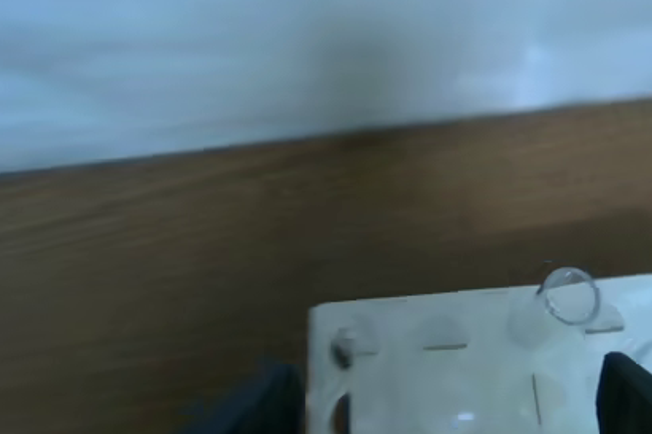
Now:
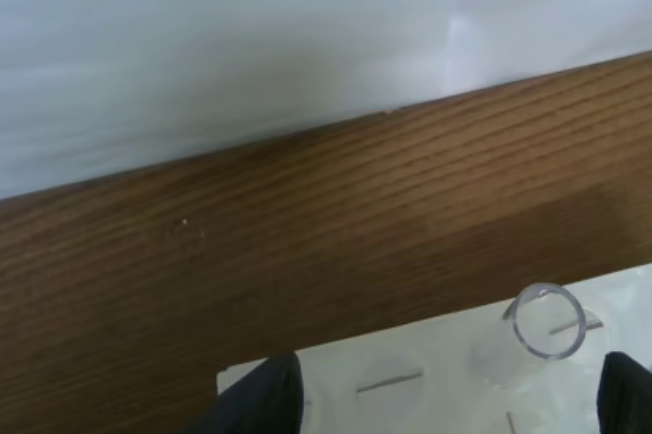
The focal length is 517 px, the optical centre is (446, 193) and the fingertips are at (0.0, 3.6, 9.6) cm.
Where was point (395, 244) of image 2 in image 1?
[453, 234]
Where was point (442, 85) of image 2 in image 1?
[513, 101]
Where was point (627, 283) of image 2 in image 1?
[647, 287]
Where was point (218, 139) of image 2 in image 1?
[319, 127]
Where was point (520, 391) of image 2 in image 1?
[546, 357]
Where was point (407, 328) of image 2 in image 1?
[459, 295]
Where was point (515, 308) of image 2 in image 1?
[545, 285]
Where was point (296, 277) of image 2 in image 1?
[368, 251]
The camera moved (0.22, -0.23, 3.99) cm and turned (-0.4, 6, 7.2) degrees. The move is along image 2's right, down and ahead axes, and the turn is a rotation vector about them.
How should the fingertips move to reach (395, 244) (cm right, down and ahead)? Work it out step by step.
In image 1: (453, 234)
Lens distortion: small, but the point shifts too little to triangulate reliably
Depth by eye ≈ 25.4 cm
Right of the camera = (x - centre x) * depth / focal length = (395 - 446) * 25.4 / 517 = -2.5 cm
Down from the camera = (y - centre y) * depth / focal length = (244 - 193) * 25.4 / 517 = 2.5 cm
From the fingertips = (right, down, depth) - fingertips = (-2.5, 2.5, 25.4) - (0.0, 3.6, 9.6) = (-2.5, -1.1, 15.8) cm
Between the fingers? no
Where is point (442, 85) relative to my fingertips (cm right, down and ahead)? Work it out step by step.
In image 1: (513, 101)
Lens distortion: small
Without the rotation = (513, 101) rotated by (0.4, -6, -7.2) degrees = (447, 94)
Disparity in y = 94 - 85 = 9 px, too small to triangulate
Depth by eye ≈ 28.5 cm
Right of the camera = (x - centre x) * depth / focal length = (442 - 446) * 28.5 / 517 = -0.2 cm
Down from the camera = (y - centre y) * depth / focal length = (85 - 193) * 28.5 / 517 = -6.0 cm
From the fingertips = (right, down, depth) - fingertips = (-0.2, -6.0, 28.5) - (0.0, 3.6, 9.6) = (-0.2, -9.6, 18.9) cm
Between the fingers? no
